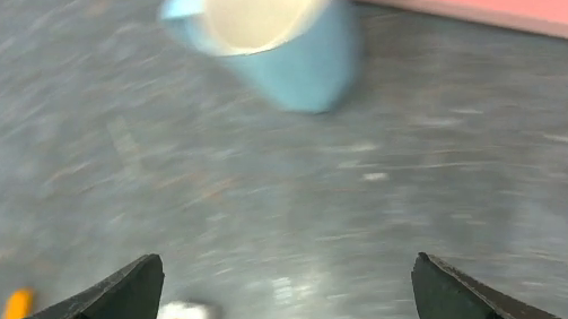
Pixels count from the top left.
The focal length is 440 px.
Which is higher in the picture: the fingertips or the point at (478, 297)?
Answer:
the fingertips
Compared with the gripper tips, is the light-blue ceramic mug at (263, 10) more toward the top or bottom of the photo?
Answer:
top
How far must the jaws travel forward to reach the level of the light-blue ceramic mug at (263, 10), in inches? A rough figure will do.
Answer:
6 in
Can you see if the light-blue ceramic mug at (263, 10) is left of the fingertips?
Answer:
yes
